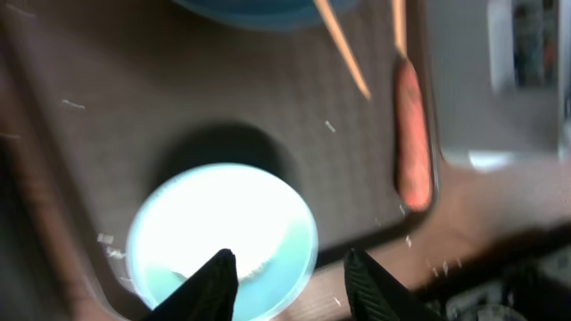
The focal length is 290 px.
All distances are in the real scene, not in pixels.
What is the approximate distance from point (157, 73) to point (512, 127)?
25.6 centimetres

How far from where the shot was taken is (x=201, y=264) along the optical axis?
236 mm

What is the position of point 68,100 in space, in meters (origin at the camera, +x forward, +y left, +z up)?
(0.192, 0.147, 0.041)

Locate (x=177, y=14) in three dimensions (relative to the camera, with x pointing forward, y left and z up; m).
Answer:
(0.199, 0.077, 0.101)

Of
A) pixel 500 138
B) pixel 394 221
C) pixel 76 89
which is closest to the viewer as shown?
pixel 76 89

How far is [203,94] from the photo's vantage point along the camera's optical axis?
214mm

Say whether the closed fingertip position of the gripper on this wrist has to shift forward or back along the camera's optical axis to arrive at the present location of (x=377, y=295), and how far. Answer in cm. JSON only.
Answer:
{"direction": "back", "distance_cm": 3.3}

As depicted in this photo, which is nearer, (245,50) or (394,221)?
(245,50)

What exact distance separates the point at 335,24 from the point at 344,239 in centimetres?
18.4

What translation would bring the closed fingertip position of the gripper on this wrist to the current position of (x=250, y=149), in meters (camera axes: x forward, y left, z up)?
(0.135, 0.029, 0.043)

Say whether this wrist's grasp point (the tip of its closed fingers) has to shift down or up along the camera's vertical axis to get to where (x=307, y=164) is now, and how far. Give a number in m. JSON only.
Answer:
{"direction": "up", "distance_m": 0.031}

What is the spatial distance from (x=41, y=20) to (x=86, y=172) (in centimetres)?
10.0

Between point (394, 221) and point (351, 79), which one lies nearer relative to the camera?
point (351, 79)

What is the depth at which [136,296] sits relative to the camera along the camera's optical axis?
0.230m

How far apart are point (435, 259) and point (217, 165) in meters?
0.247

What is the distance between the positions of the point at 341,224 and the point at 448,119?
134mm

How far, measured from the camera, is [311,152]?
244mm

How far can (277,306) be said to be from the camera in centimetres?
22.7

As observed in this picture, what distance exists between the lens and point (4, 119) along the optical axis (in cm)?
18.5

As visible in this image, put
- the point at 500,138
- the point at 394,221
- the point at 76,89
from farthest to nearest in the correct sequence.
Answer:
the point at 394,221, the point at 500,138, the point at 76,89

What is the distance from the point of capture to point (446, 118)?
25.8cm

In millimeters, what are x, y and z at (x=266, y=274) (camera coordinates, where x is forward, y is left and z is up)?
(243, 18, -95)

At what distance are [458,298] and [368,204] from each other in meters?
0.152

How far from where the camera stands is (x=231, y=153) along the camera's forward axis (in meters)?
0.227

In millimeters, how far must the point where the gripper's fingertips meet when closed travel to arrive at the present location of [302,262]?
148

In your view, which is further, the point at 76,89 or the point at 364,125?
the point at 364,125

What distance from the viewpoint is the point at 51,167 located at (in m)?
0.197
